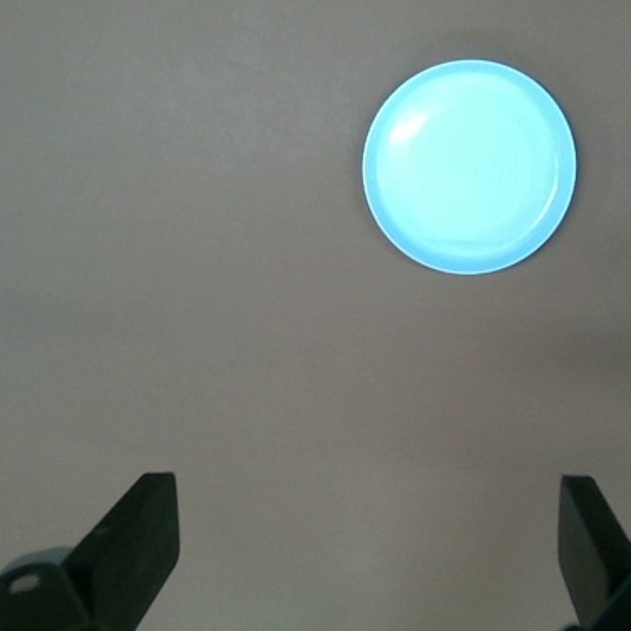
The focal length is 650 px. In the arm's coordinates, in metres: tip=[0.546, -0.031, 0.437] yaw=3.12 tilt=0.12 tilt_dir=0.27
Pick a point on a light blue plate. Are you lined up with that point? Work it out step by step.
Light blue plate: pixel (467, 158)
Where the gripper would land: (450, 275)
Gap right in the picture ≈ 0.017 m
Gap up in the picture ≈ 0.106 m
Picture right, in the arm's axes = (cos(yaw), sin(yaw)) = (cos(3.12), sin(3.12)) = (-1.000, 0.022)
Picture up, in the arm's axes = (-sin(yaw), cos(yaw)) = (-0.022, -1.000)
Move = gap right × picture right + gap up × picture up = 0.017 × (-1.000, 0.022) + 0.106 × (-0.022, -1.000) = (-0.019, -0.106) m
Goal = tip + move = (0.546, -0.031) + (-0.019, -0.106) = (0.527, -0.137) m
Distance to move = √((-0.019)² + (-0.106)²) = 0.108 m
Lined up (within 0.02 m)? 0.108 ≥ 0.02, so no
